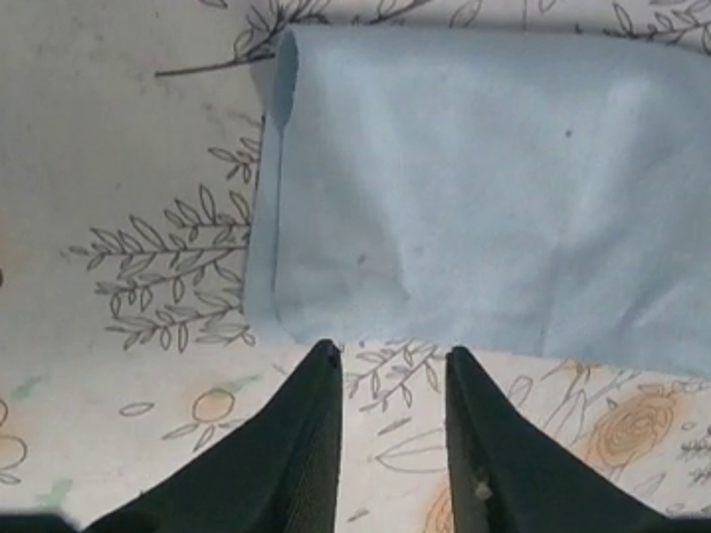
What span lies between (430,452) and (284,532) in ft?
0.419

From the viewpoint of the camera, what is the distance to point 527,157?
0.487 ft

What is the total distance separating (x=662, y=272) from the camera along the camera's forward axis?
15.8 cm

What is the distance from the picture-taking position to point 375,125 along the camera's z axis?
0.141 metres

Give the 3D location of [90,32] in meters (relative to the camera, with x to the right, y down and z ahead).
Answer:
(-0.037, -0.033, 0.122)

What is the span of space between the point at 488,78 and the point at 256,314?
0.060 m

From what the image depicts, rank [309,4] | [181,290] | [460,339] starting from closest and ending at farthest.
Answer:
[309,4] → [181,290] → [460,339]

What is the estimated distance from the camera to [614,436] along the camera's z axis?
221mm

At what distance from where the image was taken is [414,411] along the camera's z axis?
0.190 m

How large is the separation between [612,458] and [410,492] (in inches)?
2.36

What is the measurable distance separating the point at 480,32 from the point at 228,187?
0.161 feet

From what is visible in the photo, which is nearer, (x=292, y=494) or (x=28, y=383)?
(x=292, y=494)

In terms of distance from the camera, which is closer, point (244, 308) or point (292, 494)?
point (292, 494)

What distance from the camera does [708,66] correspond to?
0.151 meters

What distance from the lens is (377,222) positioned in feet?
0.502

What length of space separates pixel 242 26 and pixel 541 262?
0.234ft

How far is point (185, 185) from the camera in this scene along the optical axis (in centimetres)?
14.0

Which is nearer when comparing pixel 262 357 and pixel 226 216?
pixel 226 216

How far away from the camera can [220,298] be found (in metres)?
0.155

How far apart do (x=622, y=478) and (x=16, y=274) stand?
0.555 ft

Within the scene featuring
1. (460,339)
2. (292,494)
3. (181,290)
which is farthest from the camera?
(460,339)

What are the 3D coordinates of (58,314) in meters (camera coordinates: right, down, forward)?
(-0.050, 0.008, 0.146)

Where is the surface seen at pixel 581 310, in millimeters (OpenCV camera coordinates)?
(45, 9, 166)
